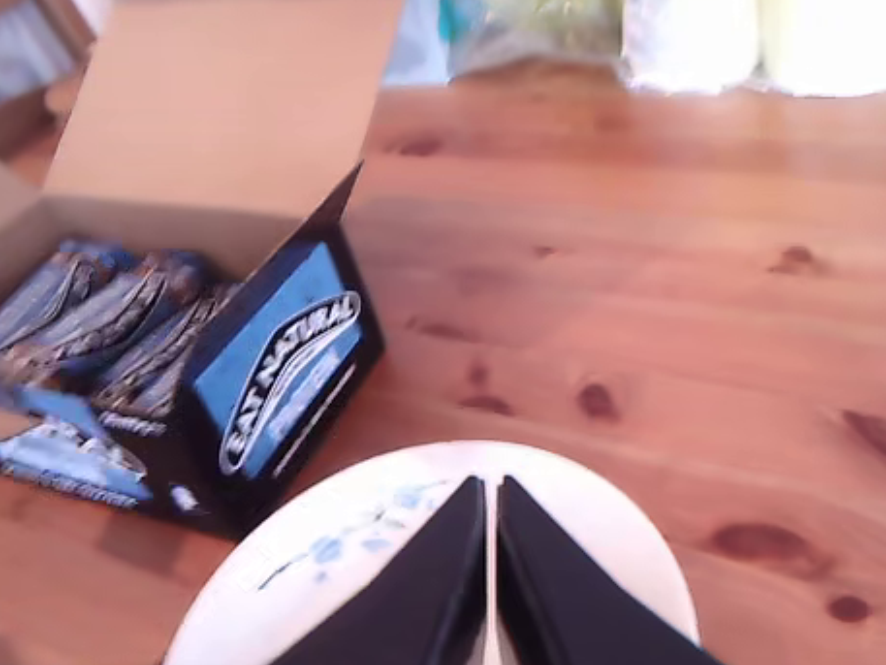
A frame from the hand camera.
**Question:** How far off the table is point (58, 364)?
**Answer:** approximately 0.060 m

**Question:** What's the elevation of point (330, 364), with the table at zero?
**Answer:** approximately 0.032 m

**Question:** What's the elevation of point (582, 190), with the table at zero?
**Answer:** approximately 0.000 m

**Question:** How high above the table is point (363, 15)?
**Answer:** approximately 0.155 m

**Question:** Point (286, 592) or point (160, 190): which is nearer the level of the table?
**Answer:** point (286, 592)

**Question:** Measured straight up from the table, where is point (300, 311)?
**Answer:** approximately 0.070 m

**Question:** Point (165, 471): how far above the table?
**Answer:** approximately 0.049 m

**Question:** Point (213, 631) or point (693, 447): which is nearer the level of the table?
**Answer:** point (693, 447)

